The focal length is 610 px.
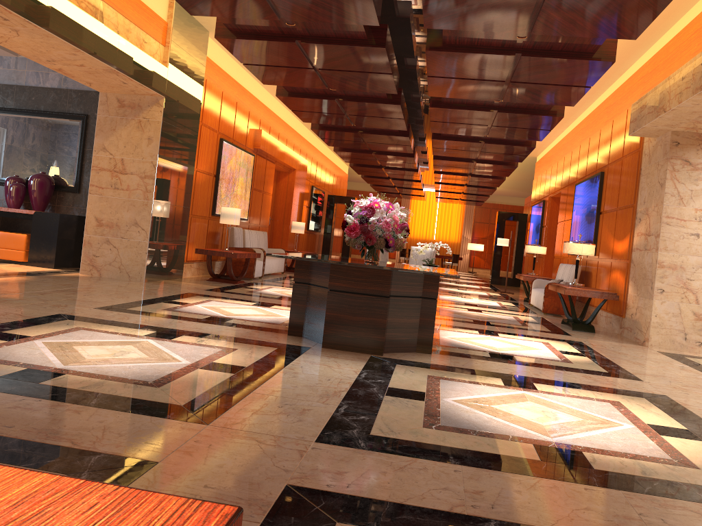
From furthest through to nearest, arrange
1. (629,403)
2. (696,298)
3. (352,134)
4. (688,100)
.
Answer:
(352,134) → (696,298) → (688,100) → (629,403)

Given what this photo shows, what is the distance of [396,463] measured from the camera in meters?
2.58

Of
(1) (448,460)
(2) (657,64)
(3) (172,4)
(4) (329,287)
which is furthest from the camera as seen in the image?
(3) (172,4)

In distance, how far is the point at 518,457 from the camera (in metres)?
2.83

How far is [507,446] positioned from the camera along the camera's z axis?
2.97 metres

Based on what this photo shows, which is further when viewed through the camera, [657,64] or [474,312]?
[474,312]

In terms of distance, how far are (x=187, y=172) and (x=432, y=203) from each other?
77.0ft

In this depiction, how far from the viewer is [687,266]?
24.8 feet

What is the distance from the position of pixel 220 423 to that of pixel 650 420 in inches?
106

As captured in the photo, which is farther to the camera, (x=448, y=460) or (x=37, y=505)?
(x=448, y=460)

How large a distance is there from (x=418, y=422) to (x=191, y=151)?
25.7 feet

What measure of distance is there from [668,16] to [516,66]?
6.74 feet

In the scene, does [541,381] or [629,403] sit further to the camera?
[541,381]

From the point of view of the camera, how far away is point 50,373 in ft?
11.2

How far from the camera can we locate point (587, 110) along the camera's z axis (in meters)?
12.5

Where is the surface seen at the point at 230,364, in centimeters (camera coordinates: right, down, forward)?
(-82, 85, 413)

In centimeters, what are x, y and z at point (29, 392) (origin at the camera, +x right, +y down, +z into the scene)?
(-159, 76, 301)

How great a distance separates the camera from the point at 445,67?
25.7 feet

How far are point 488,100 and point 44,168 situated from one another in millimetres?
7422

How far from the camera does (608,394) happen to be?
4.48 m

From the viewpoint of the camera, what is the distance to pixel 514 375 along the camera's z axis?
4.81 meters

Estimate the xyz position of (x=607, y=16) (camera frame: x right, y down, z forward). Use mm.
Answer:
(2402, -2090, 5698)

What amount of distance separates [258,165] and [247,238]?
2043 millimetres
